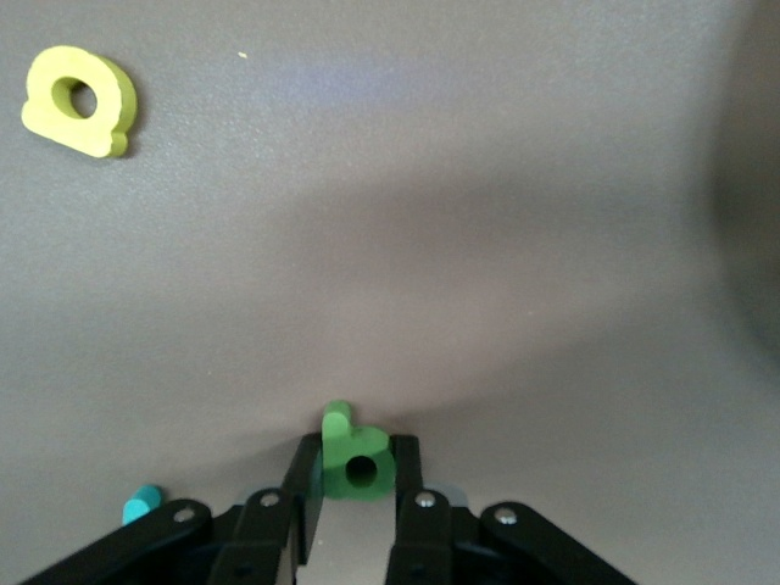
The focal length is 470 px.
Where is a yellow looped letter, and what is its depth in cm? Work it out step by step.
Pixel: (61, 67)
Edge pixels: (63, 144), (99, 56)
Span in pixels = sqrt((99 - 63)**2 + (144 - 56)**2) = 95 px
Physical span ~ 2.5 cm
Distance = focal length * physical span / span in pixels = 470 * 2.5 / 95 = 12.4 cm
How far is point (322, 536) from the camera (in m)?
0.166
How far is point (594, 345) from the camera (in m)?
0.148
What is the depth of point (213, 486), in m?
0.161
